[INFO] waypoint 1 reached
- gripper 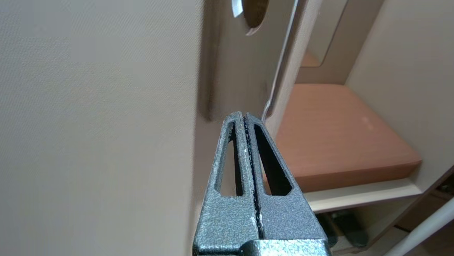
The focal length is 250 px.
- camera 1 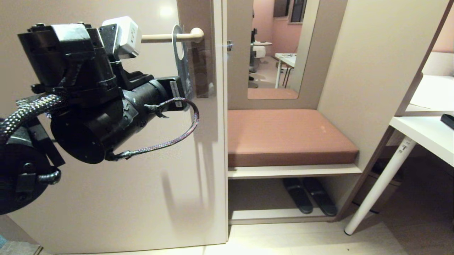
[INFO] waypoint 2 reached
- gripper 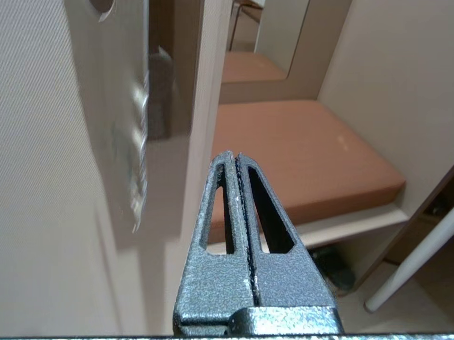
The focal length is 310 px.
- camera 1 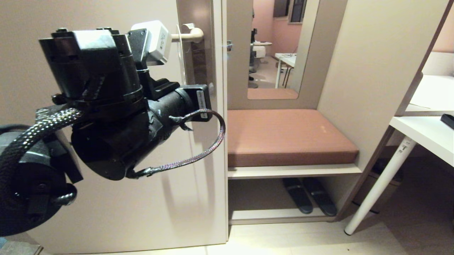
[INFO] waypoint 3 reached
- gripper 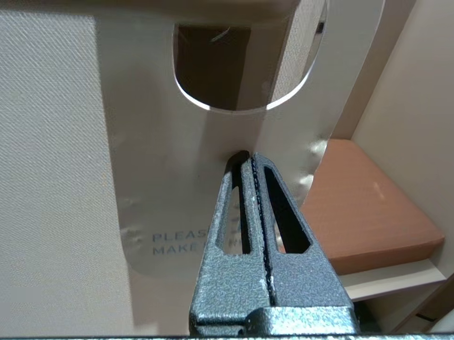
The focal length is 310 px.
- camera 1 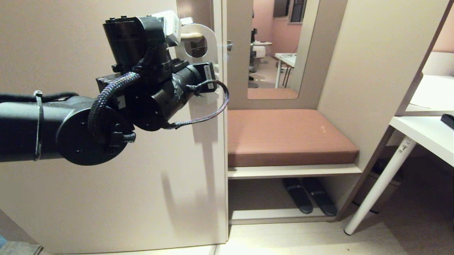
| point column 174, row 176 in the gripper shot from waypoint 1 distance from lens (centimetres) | 31.1 |
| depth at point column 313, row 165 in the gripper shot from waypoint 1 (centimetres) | 67.1 |
